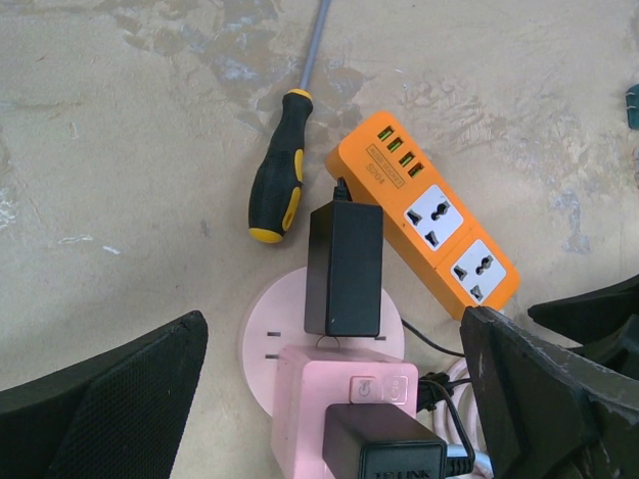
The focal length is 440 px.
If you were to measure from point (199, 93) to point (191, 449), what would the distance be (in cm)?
21.9

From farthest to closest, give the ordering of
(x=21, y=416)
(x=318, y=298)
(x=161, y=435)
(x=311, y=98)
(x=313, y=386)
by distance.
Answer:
(x=311, y=98) → (x=318, y=298) → (x=313, y=386) → (x=161, y=435) → (x=21, y=416)

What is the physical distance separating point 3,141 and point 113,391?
23.1 centimetres

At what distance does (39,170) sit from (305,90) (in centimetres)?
16.7

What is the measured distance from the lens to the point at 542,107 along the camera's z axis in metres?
0.362

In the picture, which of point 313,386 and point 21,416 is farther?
point 313,386

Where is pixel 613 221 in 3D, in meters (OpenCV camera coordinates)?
(0.265, -0.017, 0.368)

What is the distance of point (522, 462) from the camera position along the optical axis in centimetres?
9.4

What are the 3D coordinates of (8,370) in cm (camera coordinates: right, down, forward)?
(-16.4, 6.9, 24.8)

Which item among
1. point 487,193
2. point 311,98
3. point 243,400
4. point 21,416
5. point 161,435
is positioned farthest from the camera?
point 487,193

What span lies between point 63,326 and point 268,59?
0.207 metres

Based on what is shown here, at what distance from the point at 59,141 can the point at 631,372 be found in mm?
329

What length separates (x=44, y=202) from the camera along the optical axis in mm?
262

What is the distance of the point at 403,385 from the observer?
20.9 centimetres

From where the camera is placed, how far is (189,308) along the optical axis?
274mm

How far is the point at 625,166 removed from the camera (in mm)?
380

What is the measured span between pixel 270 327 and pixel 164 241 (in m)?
0.084

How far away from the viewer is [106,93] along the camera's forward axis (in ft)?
0.908

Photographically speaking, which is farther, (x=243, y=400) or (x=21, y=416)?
(x=243, y=400)

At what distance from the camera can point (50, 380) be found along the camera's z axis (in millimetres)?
93

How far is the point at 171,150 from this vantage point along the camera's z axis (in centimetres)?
28.2

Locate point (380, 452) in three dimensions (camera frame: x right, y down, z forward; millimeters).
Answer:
(22, 75, 153)

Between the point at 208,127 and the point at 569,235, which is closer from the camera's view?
the point at 208,127
